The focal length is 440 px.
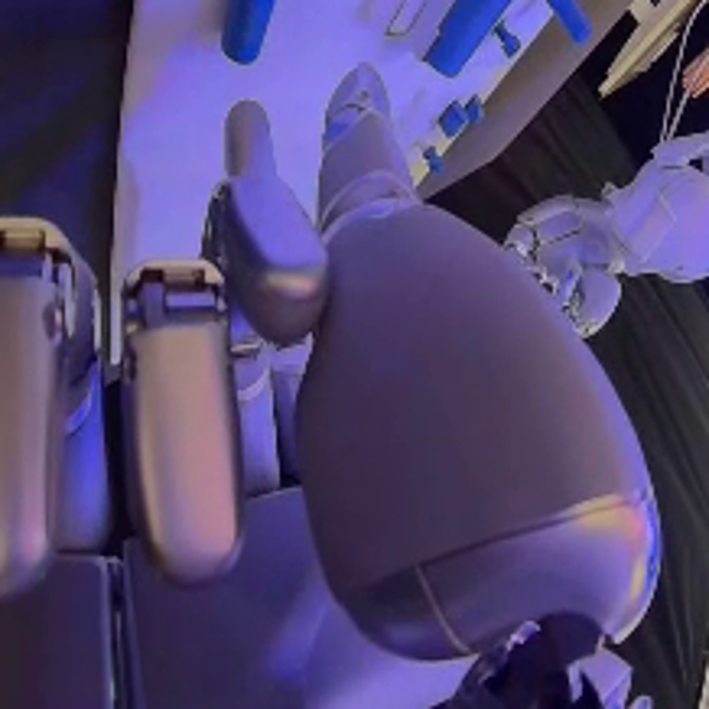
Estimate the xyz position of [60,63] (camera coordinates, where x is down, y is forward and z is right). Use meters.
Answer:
(-0.064, 0.098, -0.088)

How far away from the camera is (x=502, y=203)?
1354 millimetres

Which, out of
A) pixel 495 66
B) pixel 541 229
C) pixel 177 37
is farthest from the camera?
pixel 541 229

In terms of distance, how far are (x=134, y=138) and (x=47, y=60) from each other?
4.8 centimetres

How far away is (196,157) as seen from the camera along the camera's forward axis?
176mm

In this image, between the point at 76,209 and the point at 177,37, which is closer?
the point at 177,37

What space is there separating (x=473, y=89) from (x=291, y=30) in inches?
9.42

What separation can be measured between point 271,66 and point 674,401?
2110 millimetres

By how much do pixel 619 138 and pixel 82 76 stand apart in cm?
276.3

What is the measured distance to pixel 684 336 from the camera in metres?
1.906

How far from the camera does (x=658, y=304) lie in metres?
1.823

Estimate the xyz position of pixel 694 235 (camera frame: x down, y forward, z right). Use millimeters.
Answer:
(-68, 317, 305)

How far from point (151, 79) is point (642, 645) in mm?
1703

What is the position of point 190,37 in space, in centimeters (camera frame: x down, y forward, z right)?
(-8.1, 12.0, -5.5)

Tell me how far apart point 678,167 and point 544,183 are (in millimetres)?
1337

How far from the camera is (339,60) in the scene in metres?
0.185

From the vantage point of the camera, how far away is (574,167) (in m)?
1.714

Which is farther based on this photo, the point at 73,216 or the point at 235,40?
the point at 73,216

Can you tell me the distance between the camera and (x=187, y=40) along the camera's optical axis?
12.0 centimetres

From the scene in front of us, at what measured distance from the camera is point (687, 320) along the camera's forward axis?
1990 mm

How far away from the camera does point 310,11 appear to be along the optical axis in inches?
5.70

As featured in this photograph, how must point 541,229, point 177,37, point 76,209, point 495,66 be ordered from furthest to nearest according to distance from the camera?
point 541,229 → point 495,66 → point 76,209 → point 177,37

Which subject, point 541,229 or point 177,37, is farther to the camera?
point 541,229
